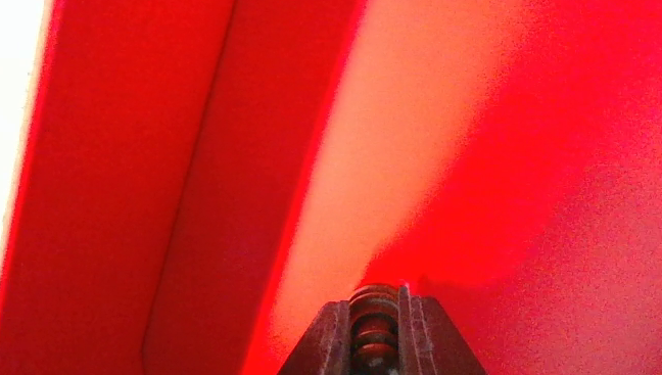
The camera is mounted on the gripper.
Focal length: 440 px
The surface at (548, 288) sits 0.10 m from the camera.
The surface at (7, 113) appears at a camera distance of 0.11 m.
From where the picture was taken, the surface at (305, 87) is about 0.10 m away.
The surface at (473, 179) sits 0.10 m from the camera.
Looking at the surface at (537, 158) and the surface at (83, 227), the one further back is the surface at (537, 158).
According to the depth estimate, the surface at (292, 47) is 0.10 m from the camera.
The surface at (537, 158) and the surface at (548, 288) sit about 0.03 m from each other.
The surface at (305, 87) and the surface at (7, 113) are 0.07 m apart.
